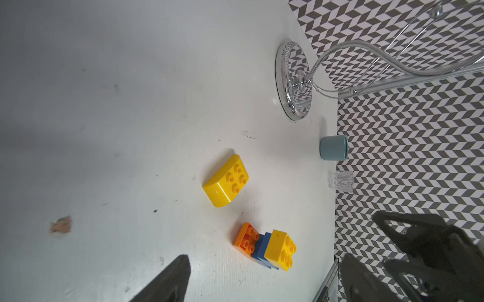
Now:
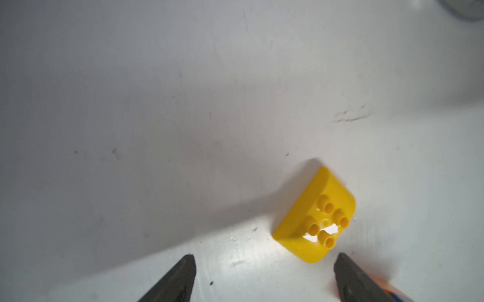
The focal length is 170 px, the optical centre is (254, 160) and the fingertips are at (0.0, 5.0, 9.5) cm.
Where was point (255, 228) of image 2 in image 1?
[194, 178]
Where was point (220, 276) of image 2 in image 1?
[164, 207]
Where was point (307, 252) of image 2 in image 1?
[221, 197]
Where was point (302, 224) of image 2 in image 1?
[225, 176]
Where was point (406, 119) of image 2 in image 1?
[270, 148]
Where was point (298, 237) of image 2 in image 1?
[221, 183]
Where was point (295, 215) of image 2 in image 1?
[220, 173]
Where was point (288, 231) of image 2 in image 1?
[216, 180]
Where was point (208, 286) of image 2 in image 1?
[153, 212]
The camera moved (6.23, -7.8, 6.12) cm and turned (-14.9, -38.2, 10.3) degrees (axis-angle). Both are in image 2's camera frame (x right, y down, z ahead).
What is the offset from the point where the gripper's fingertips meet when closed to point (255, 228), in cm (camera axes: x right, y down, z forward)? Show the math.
Match in image 1: (194, 178)
Lens distortion: small
Without the rotation = (194, 178) rotated by (14.9, 38.2, -10.3) degrees = (312, 132)
Parallax in y = 132 - 228 = -96 px
Pixels from centre = 132 - 160 = -28 px
Depth = (focal length * move down - pixels from centre * move ahead) / parallax = (170 * (-7.8) - (-28) * 6.12) / (-96) = (-1326 - (-171.36)) / (-96) = -1154.64 / (-96) = 12.0 cm
Right of the camera ≈ 0.1 cm
Down from the camera ≈ 4.5 cm
Offset = (right, down, depth) - fingertips = (0.1, 4.5, 12.0) - (0.0, 5.0, 9.5) = (0.1, -0.5, 2.5) cm
Between the fingers? no
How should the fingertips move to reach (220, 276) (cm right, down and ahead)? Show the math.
Match in image 1: (164, 207)
Lens distortion: small
Without the rotation = (164, 207) rotated by (14.9, 38.2, -10.3) degrees = (291, 162)
Parallax in y = 162 - 276 = -114 px
Pixels from centre = 162 - 160 = 2 px
Depth = (focal length * move down - pixels from centre * move ahead) / parallax = (170 * (-7.8) - 2 * 6.12) / (-114) = (-1326 - 12.24) / (-114) = -1338.24 / (-114) = 11.7 cm
Right of the camera ≈ -2.4 cm
Down from the camera ≈ 7.5 cm
Offset = (right, down, depth) - fingertips = (-2.4, 7.5, 11.7) - (0.0, 5.0, 9.5) = (-2.4, 2.5, 2.2) cm
Between the fingers? no
